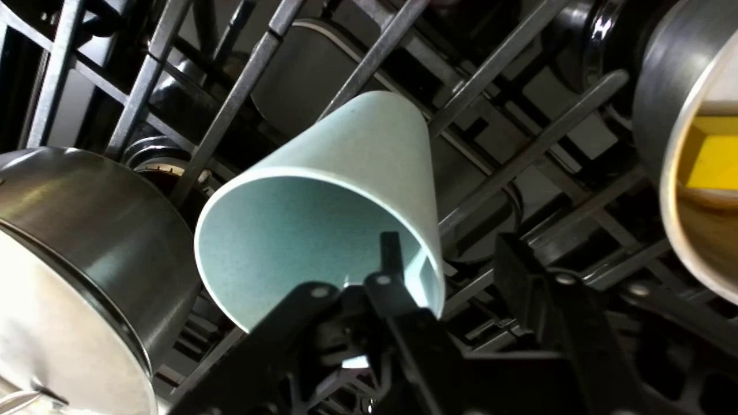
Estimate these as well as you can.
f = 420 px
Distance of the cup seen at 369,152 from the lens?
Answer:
about 15.3 centimeters
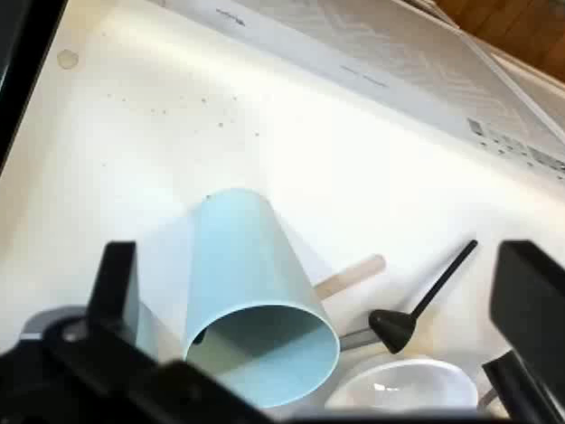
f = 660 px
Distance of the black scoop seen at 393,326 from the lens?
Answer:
about 55.0 centimeters
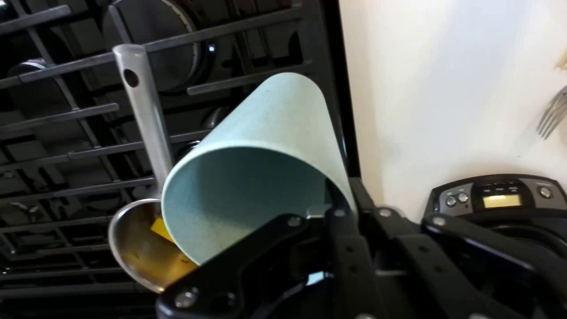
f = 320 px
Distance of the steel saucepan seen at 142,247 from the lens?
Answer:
about 40.7 centimeters
